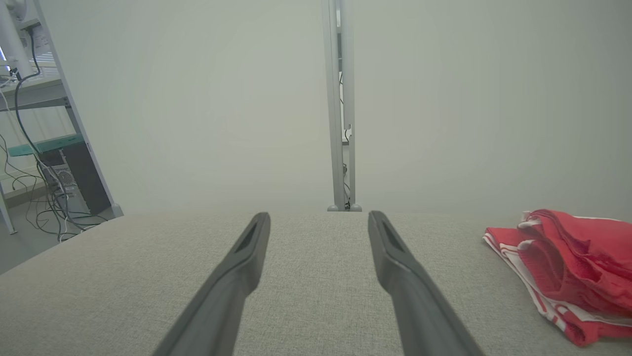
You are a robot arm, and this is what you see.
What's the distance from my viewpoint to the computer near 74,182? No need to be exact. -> Approx. 135 cm.
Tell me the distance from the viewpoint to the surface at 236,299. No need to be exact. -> Approx. 7 cm.
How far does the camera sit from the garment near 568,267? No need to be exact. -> Approx. 20 cm.
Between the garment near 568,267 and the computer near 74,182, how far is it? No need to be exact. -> Approx. 197 cm.
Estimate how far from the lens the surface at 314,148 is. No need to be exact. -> Approx. 76 cm.
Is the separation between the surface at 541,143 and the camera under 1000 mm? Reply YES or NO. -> YES.
